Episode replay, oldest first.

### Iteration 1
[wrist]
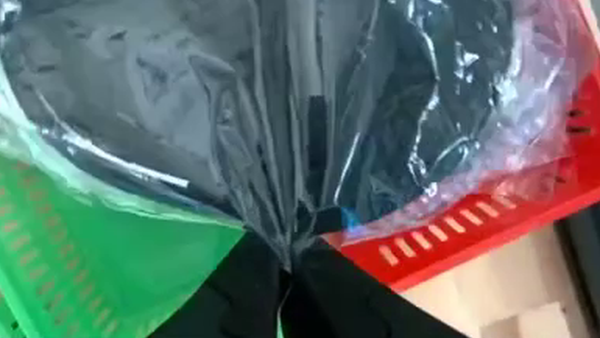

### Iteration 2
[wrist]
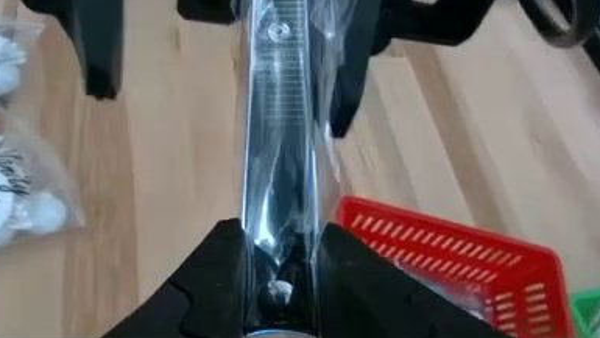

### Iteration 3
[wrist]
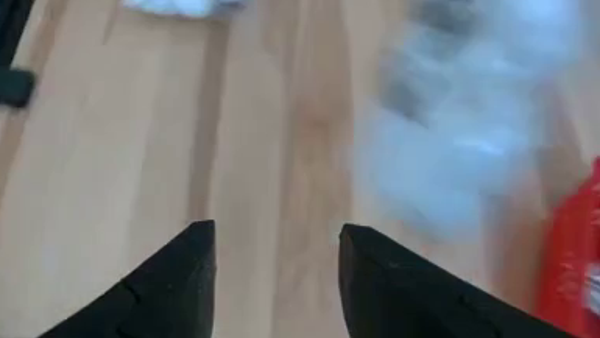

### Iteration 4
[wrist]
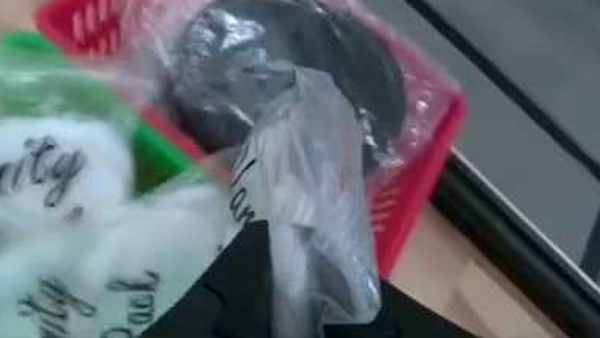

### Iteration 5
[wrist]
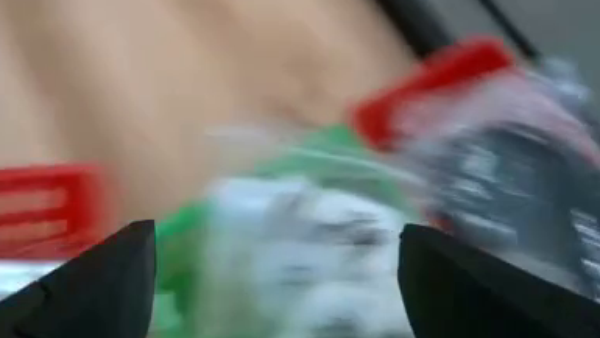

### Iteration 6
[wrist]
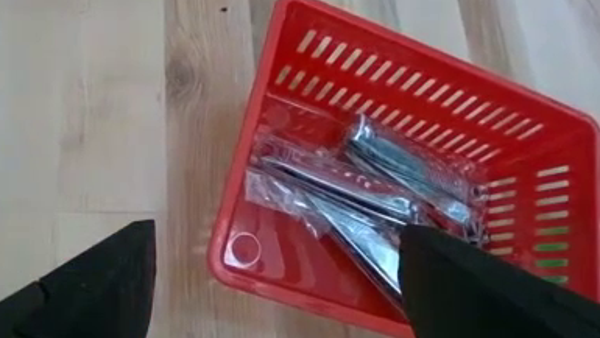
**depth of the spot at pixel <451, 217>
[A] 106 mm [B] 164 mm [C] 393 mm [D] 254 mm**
D

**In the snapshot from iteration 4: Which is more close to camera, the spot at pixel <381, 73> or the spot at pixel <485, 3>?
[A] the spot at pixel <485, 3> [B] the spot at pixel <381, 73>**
B

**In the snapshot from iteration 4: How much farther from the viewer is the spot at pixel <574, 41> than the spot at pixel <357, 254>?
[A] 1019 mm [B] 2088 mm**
B

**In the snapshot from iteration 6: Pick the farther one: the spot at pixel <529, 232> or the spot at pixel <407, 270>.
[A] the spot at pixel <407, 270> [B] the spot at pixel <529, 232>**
B

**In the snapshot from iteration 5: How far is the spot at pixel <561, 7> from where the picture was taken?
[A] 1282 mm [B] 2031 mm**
B

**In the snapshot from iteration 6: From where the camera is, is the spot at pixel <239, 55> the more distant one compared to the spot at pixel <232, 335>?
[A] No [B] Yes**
B

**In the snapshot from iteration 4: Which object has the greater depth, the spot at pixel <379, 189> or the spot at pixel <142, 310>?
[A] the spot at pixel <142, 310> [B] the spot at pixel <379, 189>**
B

